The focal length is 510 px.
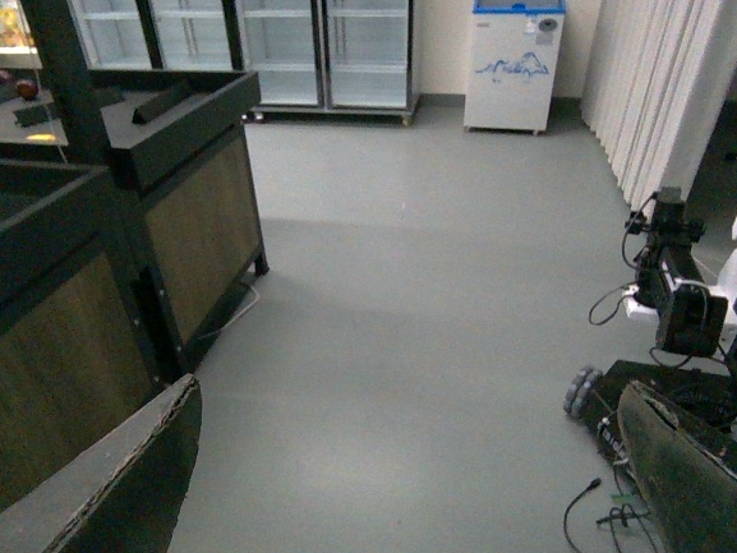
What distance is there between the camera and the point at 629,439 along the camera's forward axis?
0.319ft

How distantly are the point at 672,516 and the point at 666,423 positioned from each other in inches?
0.62

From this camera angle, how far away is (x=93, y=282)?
3.263 ft

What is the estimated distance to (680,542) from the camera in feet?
0.27

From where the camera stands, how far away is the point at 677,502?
83 millimetres

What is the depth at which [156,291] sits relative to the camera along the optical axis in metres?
1.17

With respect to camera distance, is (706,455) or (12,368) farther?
(12,368)

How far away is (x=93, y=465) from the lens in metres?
0.07

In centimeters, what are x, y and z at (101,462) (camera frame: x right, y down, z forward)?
(-3.9, 2.7, 7.3)

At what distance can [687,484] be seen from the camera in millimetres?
81

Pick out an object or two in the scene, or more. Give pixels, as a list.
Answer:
- small chest freezer (515, 55)

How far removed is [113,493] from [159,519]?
1.6 centimetres

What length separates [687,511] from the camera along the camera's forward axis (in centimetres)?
8.1

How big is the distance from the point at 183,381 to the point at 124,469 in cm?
2.4

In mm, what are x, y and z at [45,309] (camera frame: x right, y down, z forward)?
(-565, 58, 881)
